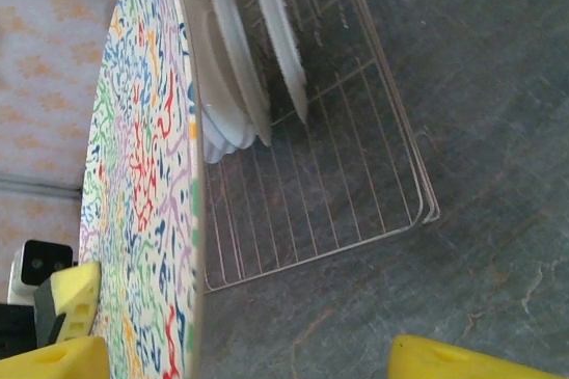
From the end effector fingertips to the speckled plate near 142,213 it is 9.6 centimetres.
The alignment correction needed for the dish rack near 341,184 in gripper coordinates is 11.5 centimetres to the right and 12.6 centimetres down.
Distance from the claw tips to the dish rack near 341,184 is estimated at 42.5 centimetres.
